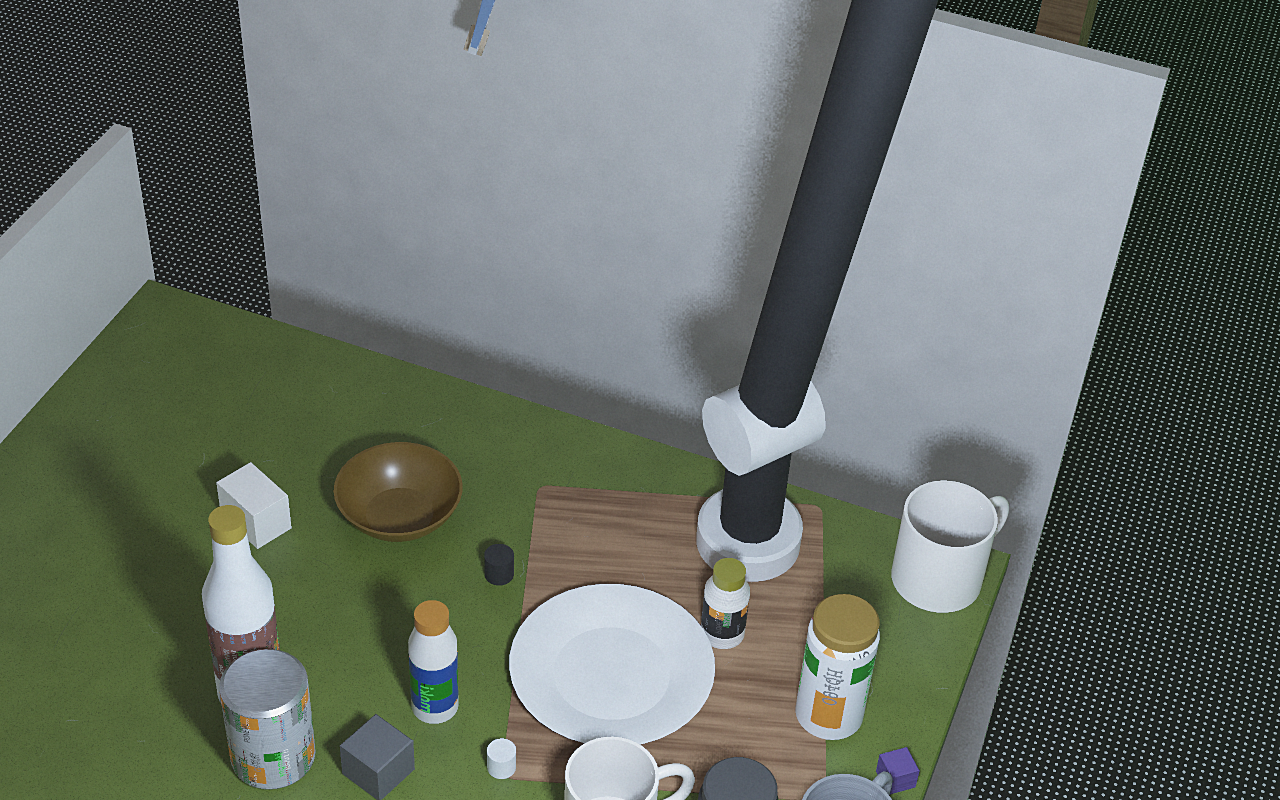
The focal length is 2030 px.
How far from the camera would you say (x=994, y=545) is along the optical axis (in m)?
2.389

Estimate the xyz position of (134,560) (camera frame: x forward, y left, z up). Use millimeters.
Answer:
(1948, 486, -154)

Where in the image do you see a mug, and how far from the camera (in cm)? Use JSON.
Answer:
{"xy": [951, 525], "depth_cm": 198.5}

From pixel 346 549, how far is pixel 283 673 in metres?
0.264

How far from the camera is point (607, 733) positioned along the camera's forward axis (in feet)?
5.942

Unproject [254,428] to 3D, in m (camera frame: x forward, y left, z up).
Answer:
(2.083, 0.396, -0.029)

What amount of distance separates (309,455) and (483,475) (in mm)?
179

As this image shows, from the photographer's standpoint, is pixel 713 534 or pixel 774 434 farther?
pixel 713 534

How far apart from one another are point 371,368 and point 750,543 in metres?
0.473

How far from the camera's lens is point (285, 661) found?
5.681 feet

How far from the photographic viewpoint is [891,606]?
1952mm

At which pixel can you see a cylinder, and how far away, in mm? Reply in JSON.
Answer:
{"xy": [501, 758], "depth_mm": 1772}

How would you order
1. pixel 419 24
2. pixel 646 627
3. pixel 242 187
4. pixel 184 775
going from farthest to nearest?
pixel 242 187, pixel 419 24, pixel 646 627, pixel 184 775

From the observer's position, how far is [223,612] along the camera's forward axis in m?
1.726

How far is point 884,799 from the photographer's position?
1.687 meters

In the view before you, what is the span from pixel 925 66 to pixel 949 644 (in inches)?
22.26

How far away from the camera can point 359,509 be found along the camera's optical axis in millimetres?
1997

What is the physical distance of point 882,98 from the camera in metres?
1.514

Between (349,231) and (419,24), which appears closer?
(419,24)
